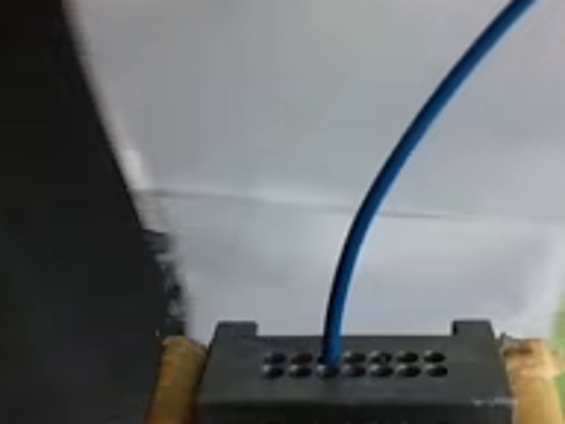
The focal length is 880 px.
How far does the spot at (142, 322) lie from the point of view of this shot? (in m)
0.558
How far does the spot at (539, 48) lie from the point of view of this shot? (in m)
0.444
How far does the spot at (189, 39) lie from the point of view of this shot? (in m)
0.486
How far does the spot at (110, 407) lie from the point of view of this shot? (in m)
0.527
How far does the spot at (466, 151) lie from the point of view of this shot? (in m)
0.485
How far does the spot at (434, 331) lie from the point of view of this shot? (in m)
0.559
